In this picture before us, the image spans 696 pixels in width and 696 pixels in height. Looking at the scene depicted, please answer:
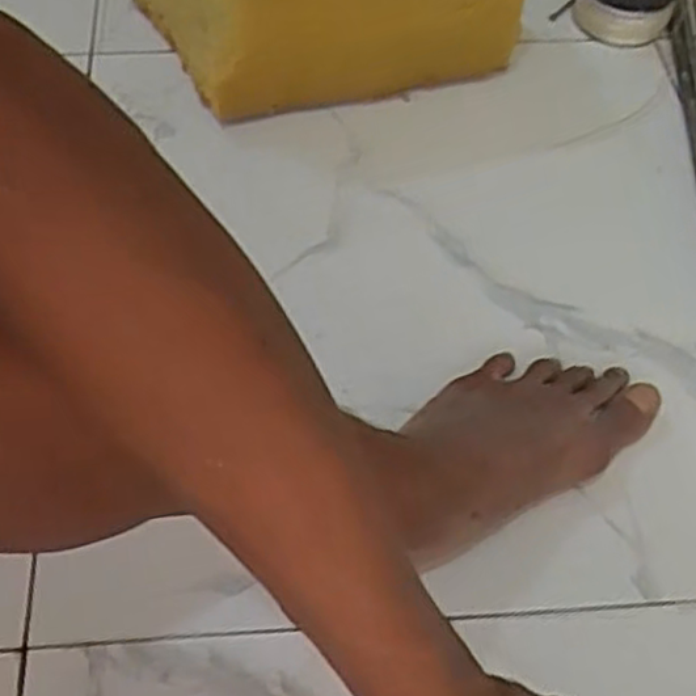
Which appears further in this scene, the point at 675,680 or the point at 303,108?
the point at 303,108

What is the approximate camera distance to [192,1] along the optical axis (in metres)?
0.704

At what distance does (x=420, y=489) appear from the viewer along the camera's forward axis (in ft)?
1.568

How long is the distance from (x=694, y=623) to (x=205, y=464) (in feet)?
1.282

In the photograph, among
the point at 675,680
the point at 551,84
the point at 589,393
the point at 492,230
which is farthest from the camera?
the point at 551,84

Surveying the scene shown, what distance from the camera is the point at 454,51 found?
0.723m

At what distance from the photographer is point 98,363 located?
22.4cm

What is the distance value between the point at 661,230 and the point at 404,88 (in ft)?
0.777

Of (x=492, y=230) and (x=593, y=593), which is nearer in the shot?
(x=593, y=593)

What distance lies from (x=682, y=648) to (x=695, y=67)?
484mm

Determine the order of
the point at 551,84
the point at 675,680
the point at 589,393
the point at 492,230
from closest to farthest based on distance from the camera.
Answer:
the point at 675,680, the point at 589,393, the point at 492,230, the point at 551,84

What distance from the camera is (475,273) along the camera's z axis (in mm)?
656

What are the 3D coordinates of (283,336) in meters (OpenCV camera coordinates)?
(-0.019, -0.004, 0.261)

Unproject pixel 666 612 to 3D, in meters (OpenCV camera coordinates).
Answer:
(0.182, 0.150, 0.528)

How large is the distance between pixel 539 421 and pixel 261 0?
1.143 feet

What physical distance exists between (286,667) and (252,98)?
427 mm

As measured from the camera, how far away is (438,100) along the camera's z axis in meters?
0.747

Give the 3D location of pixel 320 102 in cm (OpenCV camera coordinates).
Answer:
(-2.3, -20.1, 73.2)

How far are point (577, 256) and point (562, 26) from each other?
267mm

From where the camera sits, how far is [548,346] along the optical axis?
62.2 centimetres

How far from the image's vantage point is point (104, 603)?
0.516 m

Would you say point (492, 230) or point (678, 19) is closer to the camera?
point (492, 230)

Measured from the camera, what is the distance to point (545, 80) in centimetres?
76.7
